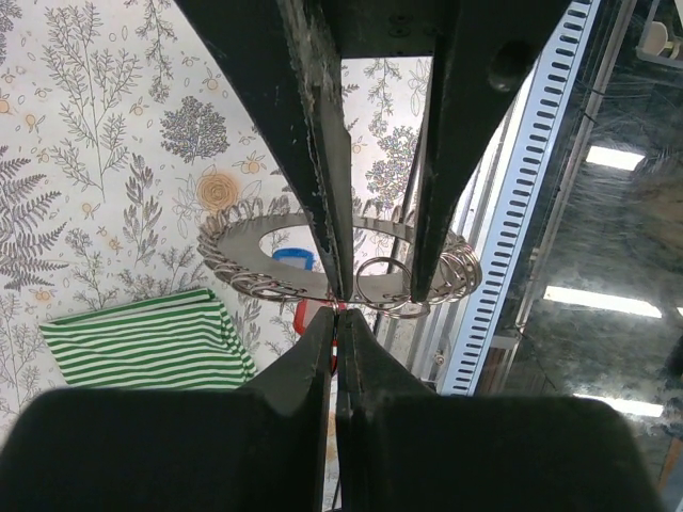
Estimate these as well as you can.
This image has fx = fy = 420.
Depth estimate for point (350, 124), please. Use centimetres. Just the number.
38.9
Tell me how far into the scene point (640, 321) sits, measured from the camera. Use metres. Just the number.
0.470
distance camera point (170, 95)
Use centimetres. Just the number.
37.2
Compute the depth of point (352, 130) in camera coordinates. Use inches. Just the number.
15.4
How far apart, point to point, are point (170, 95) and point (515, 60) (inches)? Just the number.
14.6
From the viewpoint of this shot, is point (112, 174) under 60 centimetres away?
yes
